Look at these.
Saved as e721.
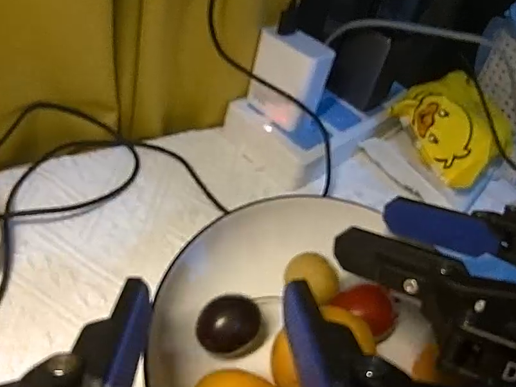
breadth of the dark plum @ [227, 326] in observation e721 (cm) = 2.8
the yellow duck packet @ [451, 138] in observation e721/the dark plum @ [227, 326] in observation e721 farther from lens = yellow duck packet
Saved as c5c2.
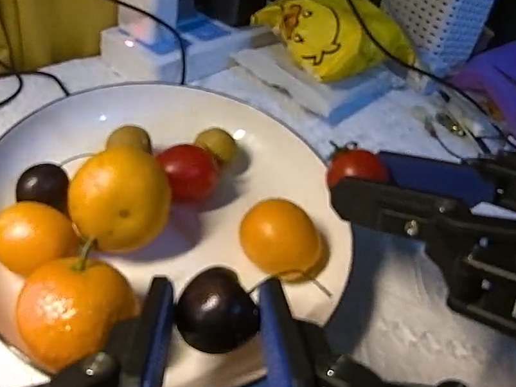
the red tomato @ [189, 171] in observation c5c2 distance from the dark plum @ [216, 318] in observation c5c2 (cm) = 8.6
